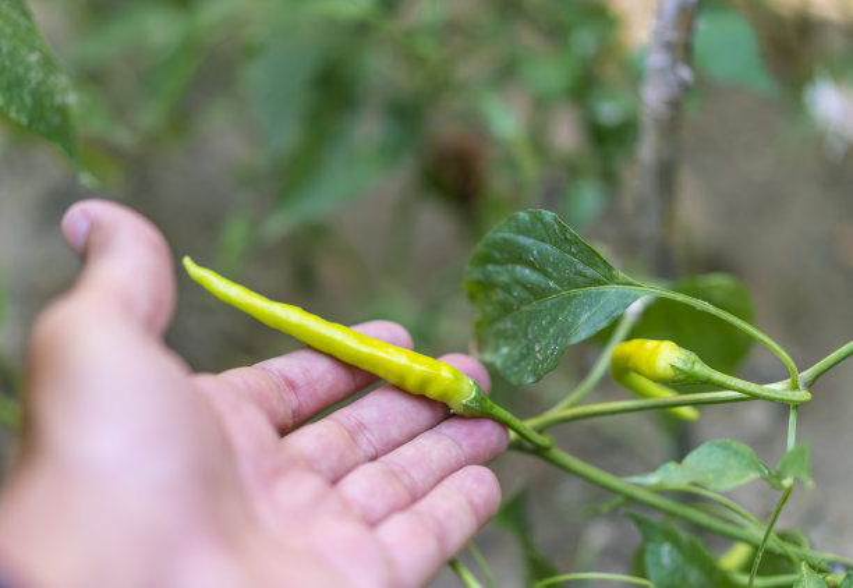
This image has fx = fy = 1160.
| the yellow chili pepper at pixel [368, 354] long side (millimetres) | 108 |
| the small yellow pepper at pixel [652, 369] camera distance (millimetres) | 286 |
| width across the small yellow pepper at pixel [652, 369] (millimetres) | 15 |
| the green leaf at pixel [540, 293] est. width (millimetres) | 40 |
